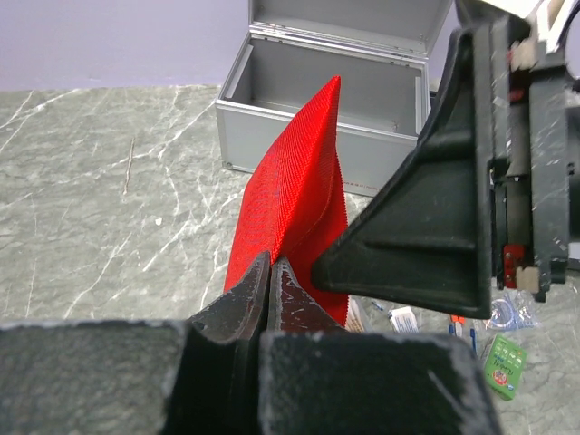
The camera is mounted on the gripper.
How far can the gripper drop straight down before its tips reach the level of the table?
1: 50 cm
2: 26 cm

2

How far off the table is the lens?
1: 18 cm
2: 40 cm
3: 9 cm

2

